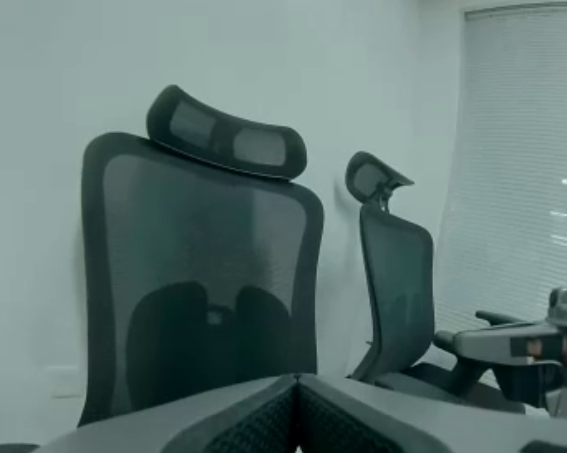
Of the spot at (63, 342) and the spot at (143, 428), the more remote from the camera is the spot at (63, 342).
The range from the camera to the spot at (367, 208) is 73.1 cm.
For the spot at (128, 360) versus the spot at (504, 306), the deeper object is the spot at (504, 306).
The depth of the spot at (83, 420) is 24.7 cm.
